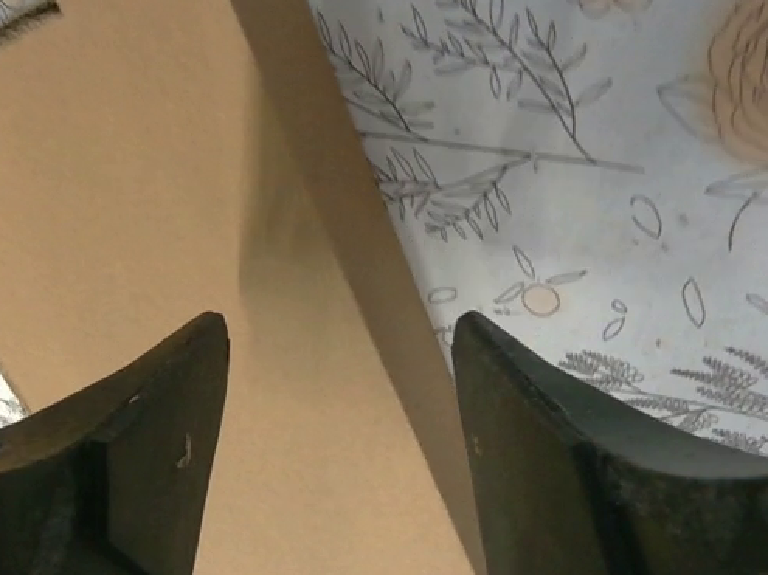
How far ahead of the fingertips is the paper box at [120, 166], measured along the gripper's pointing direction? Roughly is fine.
3 centimetres
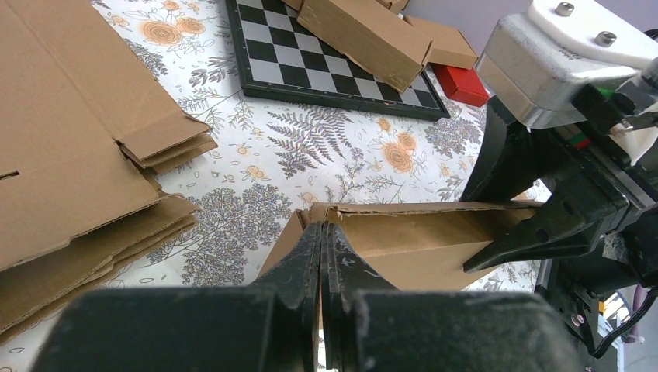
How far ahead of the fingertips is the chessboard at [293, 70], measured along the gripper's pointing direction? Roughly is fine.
29 centimetres
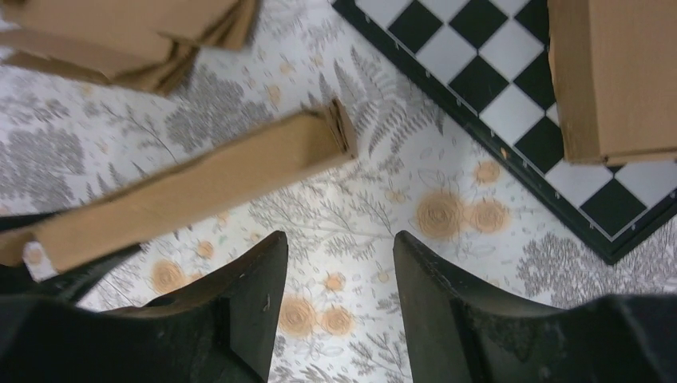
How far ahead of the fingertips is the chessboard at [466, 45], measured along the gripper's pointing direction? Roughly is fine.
19 centimetres
